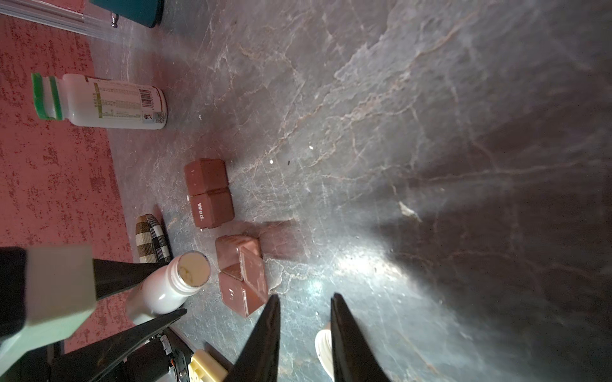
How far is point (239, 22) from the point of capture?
15.9cm

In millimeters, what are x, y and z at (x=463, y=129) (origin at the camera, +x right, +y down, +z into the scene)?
(62, -20, 82)

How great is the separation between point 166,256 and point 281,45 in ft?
1.119

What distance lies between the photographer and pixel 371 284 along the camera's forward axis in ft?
0.387

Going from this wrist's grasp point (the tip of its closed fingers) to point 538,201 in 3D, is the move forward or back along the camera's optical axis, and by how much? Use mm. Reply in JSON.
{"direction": "back", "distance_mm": 22}

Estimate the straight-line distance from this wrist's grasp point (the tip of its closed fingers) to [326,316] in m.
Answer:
0.061

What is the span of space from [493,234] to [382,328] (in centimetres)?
7.3

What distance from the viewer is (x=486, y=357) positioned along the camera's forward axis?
8.8 centimetres

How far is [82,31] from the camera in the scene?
0.595 m

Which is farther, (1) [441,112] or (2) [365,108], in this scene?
(2) [365,108]

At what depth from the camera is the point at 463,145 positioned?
8.3 centimetres

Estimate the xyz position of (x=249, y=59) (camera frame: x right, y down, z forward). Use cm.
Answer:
(-3.9, -8.6, 15.7)

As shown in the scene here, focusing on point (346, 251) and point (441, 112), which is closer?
point (441, 112)

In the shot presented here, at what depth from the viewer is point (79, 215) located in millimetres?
567

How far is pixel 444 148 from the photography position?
0.087m

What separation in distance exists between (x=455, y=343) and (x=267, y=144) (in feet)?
0.480

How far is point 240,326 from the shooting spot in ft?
0.748

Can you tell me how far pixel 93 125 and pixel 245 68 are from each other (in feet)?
0.664

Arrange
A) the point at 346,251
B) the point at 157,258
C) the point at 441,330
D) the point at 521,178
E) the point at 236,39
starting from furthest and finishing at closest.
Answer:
the point at 157,258 > the point at 236,39 > the point at 346,251 > the point at 441,330 > the point at 521,178

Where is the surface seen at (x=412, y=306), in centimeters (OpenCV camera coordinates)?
(5.4, 5.6, 10.5)

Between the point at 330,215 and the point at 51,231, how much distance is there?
755 millimetres

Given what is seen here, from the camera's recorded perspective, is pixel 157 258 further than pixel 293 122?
Yes

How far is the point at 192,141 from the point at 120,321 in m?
0.671

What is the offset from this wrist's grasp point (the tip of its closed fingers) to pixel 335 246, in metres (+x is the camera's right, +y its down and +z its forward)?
(0.021, -0.016, 0.036)

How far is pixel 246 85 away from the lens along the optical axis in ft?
0.539

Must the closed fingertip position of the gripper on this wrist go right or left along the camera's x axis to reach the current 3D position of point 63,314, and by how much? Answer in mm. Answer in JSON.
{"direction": "left", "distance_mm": 92}

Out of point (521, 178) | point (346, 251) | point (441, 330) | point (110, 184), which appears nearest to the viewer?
point (521, 178)
